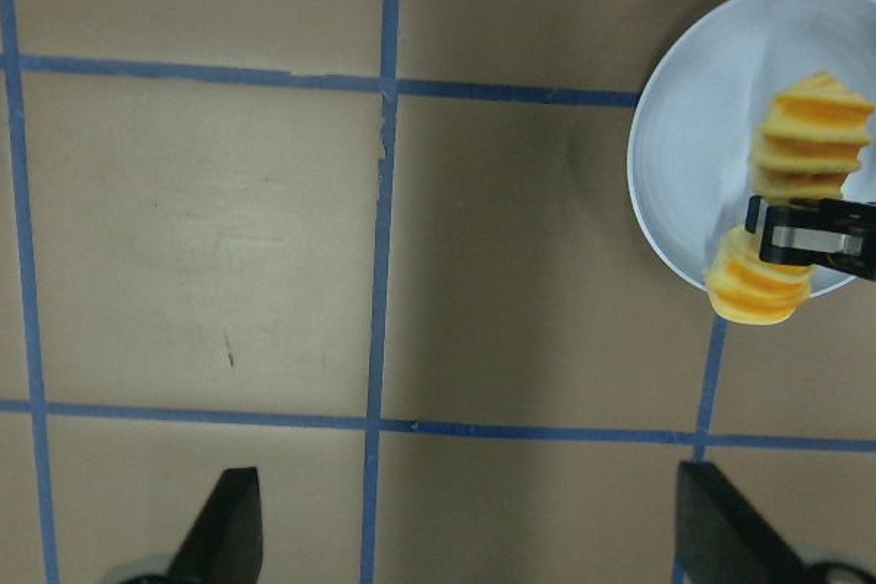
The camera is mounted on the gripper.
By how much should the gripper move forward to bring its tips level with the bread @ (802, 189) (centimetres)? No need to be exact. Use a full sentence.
To be level with the bread @ (802, 189), the gripper must still advance 23 centimetres.
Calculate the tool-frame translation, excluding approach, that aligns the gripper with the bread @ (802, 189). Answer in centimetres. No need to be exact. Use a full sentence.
To center the bread @ (802, 189) on the tool axis, the gripper moves 20 centimetres right and 6 centimetres up.
